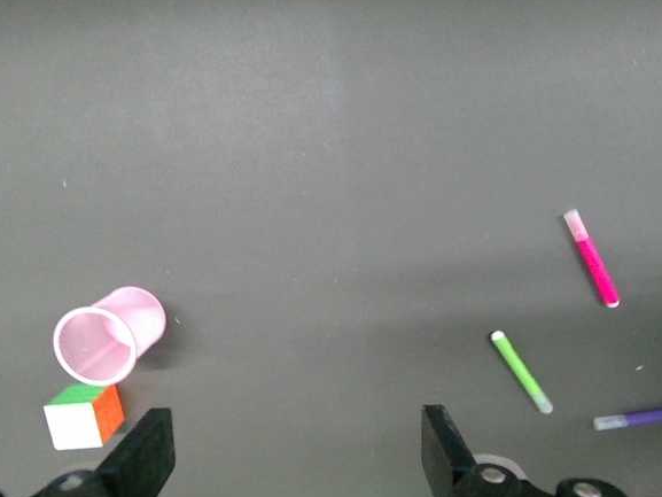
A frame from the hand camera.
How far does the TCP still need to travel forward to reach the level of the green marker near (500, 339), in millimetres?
376 millimetres.
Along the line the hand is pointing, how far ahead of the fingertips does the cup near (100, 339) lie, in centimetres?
35.3 centimetres.
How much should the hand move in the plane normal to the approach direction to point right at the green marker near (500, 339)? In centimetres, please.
22.3 centimetres right / 5.7 centimetres down.
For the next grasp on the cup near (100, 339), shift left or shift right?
Left.
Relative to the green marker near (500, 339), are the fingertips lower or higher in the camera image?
Lower.
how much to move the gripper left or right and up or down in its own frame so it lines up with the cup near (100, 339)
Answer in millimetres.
257 millimetres left / 52 millimetres down.
